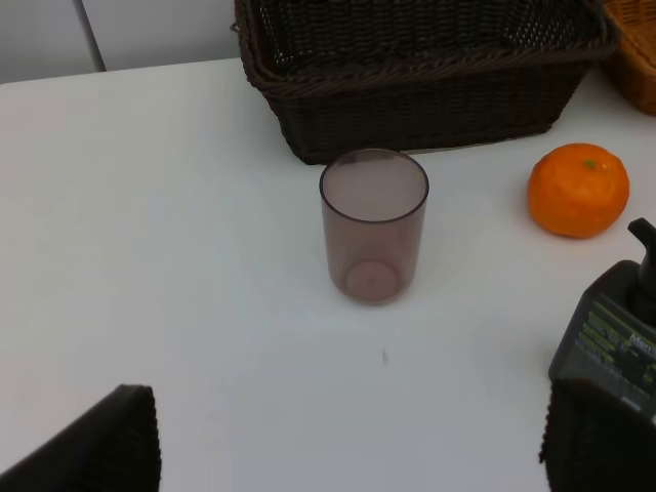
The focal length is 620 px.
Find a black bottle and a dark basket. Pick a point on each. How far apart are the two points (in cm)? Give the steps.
Black bottle: at (609, 338), depth ≈ 34.2 cm
Dark basket: at (431, 107), depth ≈ 51.0 cm
Offset across the image ≈ 17.7 cm
Depth offset = 51.0 − 34.2 = 16.8 cm
Distance = √(offset across the image² + depth offset²) = √(17.7² + 16.8²) = 24.4 cm
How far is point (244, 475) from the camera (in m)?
0.380
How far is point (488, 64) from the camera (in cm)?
46.9
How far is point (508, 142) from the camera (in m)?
0.566
